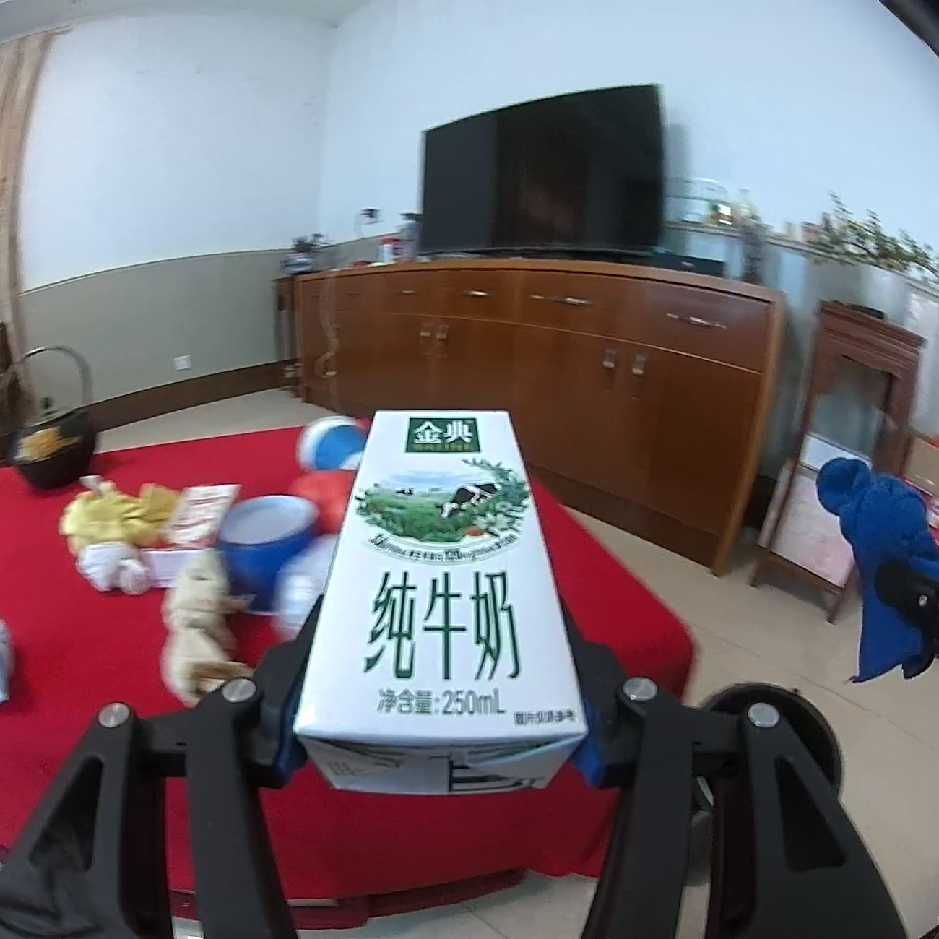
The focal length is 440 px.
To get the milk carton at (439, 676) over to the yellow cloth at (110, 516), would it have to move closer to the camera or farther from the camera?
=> Farther.
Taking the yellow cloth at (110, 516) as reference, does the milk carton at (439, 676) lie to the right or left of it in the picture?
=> Right.
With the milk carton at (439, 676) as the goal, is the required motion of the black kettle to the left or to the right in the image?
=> Right.
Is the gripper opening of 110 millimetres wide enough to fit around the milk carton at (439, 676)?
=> Yes.
